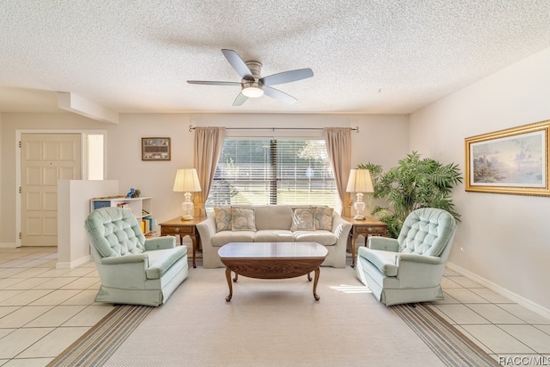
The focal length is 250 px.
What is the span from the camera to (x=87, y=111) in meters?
3.94

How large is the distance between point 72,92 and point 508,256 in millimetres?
5995

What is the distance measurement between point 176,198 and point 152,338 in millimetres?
3022

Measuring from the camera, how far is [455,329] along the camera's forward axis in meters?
2.14

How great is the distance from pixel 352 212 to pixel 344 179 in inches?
26.2

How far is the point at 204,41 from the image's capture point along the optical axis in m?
2.24

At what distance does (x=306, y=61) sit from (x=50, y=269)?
4.56 meters

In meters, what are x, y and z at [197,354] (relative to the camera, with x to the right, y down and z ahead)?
(-0.58, 1.29, 1.88)

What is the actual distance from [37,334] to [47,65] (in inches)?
106

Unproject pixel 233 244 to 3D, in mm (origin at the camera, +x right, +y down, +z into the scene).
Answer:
(-539, 791, 3201)

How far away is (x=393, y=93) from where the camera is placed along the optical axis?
140 inches

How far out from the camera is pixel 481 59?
2.53m

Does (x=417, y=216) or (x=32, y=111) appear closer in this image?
(x=417, y=216)

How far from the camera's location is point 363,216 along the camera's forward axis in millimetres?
4175

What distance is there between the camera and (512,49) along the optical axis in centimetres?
233

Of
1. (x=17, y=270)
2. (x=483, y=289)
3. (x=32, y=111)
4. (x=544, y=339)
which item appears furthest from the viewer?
(x=32, y=111)

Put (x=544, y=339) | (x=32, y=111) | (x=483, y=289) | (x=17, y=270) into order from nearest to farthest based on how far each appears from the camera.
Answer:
1. (x=544, y=339)
2. (x=483, y=289)
3. (x=17, y=270)
4. (x=32, y=111)

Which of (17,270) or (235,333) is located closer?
(235,333)

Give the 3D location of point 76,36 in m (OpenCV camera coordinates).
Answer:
(-1.75, -1.30, 2.19)

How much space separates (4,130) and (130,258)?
184 inches

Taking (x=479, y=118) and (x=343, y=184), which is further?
(x=343, y=184)

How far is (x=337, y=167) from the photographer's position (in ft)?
15.1

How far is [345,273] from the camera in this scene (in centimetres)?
346
